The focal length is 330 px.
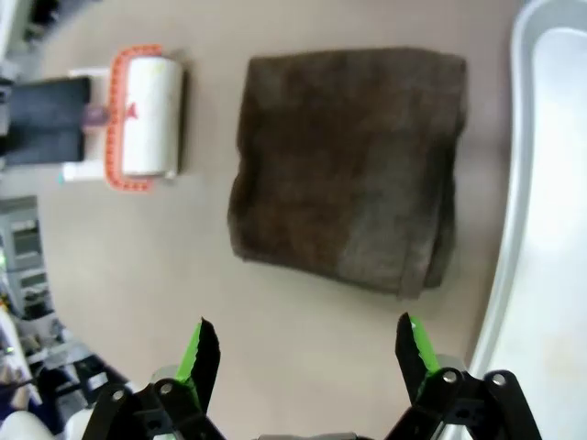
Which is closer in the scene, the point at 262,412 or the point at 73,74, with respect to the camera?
the point at 73,74

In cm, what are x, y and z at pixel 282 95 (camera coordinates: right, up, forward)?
(-0.8, 9.7, 23.6)

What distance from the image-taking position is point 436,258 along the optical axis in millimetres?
200

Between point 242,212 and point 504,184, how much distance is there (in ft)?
0.64

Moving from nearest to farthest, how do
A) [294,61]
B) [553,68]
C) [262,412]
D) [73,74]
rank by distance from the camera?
[553,68]
[294,61]
[73,74]
[262,412]

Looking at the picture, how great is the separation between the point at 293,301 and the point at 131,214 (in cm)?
22.7

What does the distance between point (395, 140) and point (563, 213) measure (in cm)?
12.0

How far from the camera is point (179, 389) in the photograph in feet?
0.33

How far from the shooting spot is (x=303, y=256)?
0.25 meters

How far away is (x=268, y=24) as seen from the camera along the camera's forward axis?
0.24 meters

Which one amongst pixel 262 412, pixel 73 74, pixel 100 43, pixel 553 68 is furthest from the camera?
pixel 100 43

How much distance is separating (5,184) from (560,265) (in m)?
3.79

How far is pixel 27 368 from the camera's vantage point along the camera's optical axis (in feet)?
4.65

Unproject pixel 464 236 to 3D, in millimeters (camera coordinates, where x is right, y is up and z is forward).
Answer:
(110, -6, 198)

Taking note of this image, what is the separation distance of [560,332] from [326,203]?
0.632ft

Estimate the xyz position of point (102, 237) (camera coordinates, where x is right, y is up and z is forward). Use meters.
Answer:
(-0.267, -0.015, 0.414)

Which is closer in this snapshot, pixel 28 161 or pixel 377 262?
pixel 377 262

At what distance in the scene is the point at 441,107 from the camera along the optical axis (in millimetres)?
178

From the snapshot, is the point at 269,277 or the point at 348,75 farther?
the point at 269,277

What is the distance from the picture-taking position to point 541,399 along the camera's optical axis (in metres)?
0.18

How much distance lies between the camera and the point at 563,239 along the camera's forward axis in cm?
16.2

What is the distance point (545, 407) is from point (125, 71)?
448 millimetres

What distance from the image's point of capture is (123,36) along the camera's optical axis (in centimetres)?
33.8
